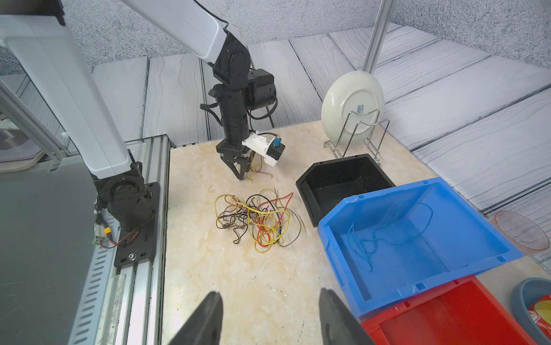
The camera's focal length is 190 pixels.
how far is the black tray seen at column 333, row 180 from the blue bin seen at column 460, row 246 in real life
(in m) 0.250
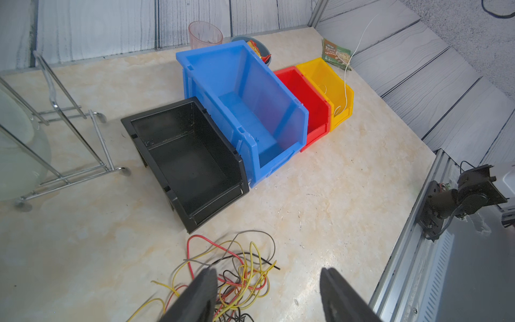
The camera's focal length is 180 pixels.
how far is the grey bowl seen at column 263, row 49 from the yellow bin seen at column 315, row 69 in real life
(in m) 0.156
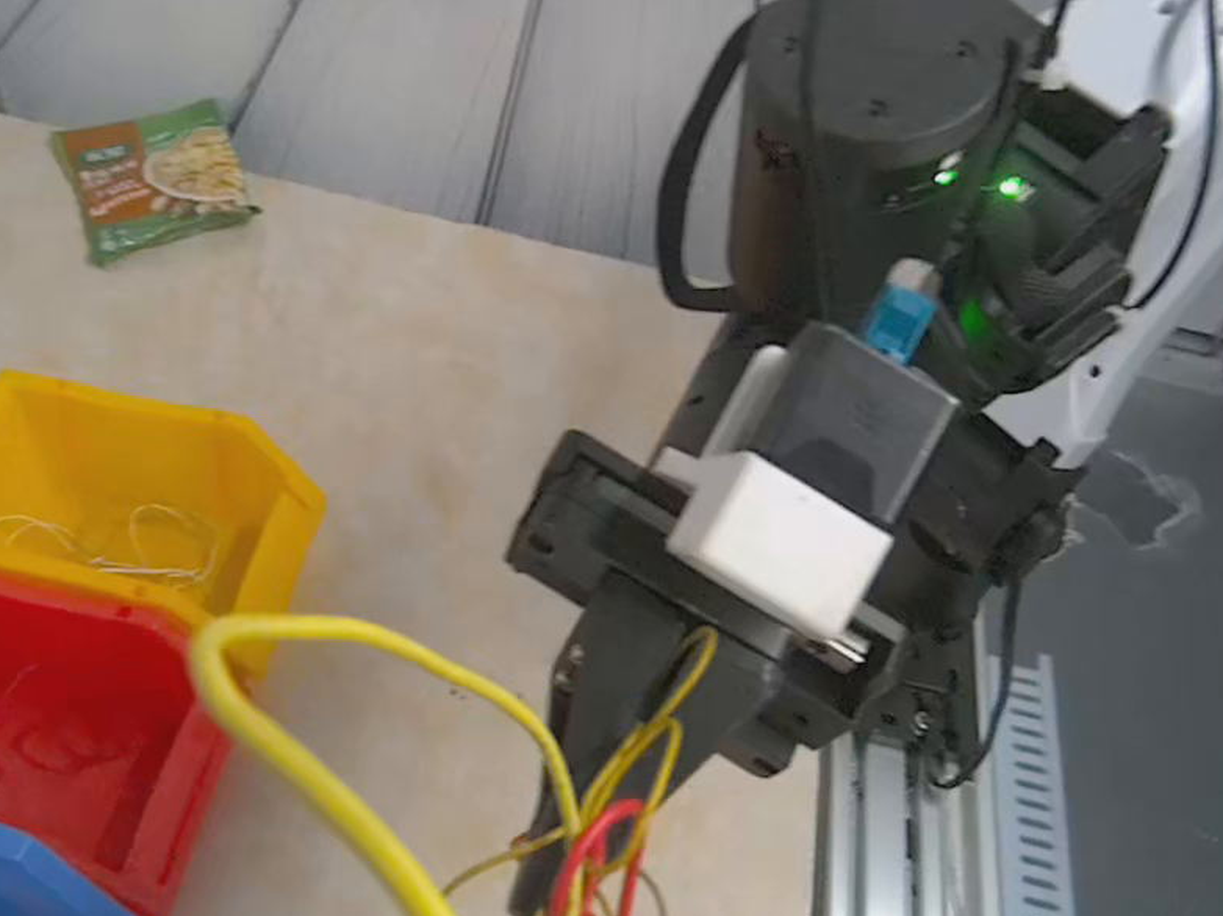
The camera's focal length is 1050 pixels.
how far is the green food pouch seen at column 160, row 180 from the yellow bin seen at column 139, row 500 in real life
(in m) 0.276
